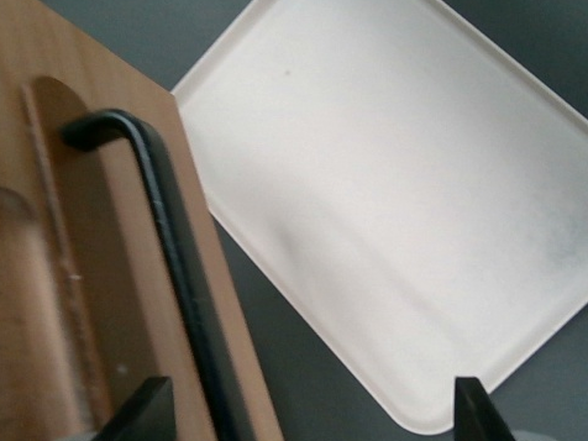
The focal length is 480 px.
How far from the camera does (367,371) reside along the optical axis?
0.39 m

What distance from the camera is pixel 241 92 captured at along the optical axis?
1.485ft

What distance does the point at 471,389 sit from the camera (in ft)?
0.40

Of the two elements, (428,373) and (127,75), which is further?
(428,373)

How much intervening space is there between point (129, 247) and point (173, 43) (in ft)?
1.16

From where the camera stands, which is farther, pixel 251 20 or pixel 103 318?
pixel 251 20

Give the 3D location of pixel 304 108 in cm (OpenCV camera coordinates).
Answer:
(1.0, -10.2, 43.1)

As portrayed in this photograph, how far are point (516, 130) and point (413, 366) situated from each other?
210mm

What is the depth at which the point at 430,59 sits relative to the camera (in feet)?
1.30

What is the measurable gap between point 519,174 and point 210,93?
28.9 cm

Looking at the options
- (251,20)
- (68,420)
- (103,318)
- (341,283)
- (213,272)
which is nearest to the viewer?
(68,420)

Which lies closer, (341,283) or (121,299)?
(121,299)

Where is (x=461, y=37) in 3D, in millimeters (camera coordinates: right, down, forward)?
(142, -155, 391)

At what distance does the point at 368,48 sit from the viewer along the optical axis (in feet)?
1.37

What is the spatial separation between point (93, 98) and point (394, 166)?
0.26 metres

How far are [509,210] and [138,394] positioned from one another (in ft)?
1.06

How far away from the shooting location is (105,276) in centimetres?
16.7

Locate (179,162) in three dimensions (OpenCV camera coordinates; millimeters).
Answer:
(-60, -31, 258)

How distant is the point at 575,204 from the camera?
352 mm

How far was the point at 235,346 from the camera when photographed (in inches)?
8.91

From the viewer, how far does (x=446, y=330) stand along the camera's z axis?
0.38 meters

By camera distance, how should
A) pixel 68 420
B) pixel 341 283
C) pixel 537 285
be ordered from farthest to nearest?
pixel 341 283 > pixel 537 285 > pixel 68 420

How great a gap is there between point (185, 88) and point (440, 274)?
294mm
